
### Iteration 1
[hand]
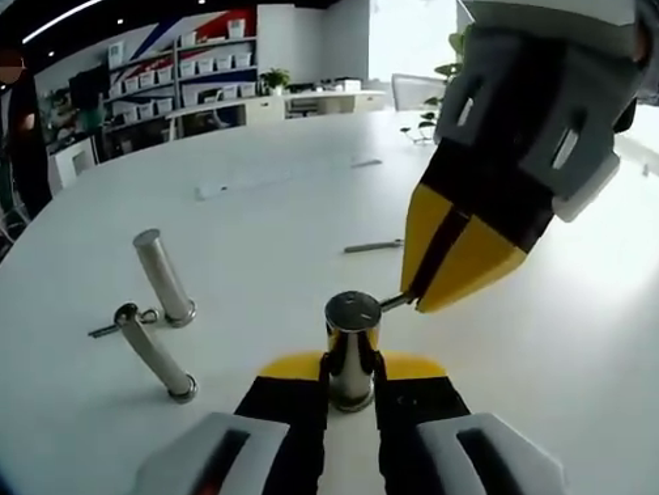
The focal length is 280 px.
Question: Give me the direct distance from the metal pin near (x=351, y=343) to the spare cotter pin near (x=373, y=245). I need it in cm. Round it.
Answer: 15 centimetres

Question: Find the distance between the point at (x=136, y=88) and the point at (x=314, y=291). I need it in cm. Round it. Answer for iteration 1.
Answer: 563 centimetres


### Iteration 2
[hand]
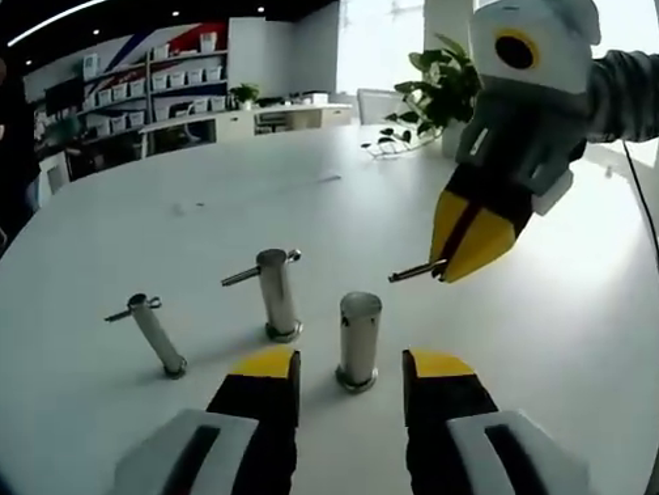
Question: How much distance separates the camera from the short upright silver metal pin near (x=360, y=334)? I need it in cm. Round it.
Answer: 13 centimetres

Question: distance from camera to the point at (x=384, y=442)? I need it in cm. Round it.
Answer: 12 centimetres

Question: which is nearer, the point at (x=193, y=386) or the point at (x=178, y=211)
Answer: the point at (x=193, y=386)

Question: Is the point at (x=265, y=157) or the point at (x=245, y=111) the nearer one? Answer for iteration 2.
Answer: the point at (x=265, y=157)

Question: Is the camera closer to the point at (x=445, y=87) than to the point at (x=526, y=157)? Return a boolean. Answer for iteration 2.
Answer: false

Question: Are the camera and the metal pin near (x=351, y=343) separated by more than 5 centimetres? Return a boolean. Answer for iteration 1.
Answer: true

